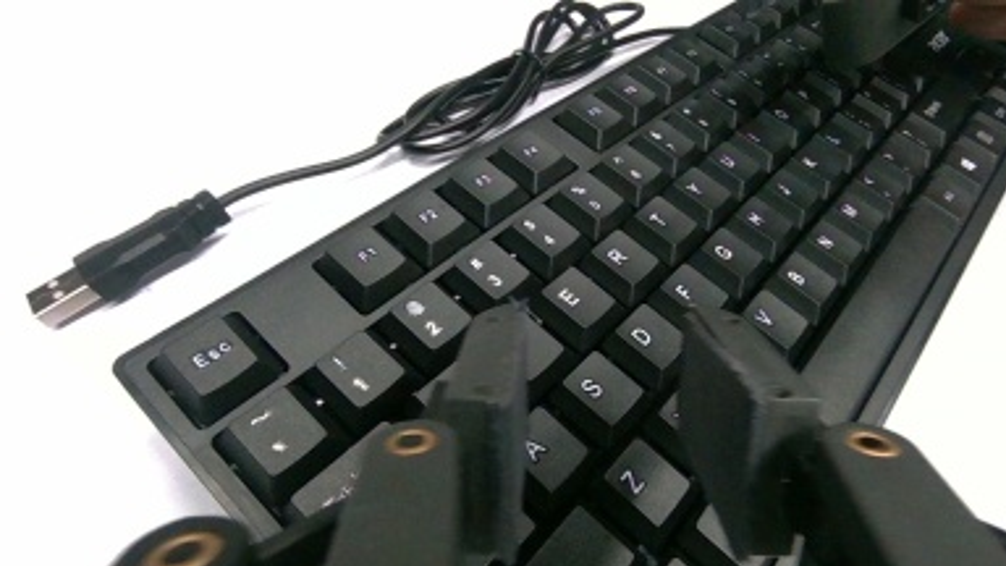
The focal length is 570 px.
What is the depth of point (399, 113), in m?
0.196
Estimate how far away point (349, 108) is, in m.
0.193
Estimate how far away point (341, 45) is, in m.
0.212
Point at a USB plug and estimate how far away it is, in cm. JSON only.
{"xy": [121, 263], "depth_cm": 13.5}
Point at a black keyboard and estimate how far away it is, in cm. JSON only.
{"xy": [761, 184], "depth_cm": 17.9}
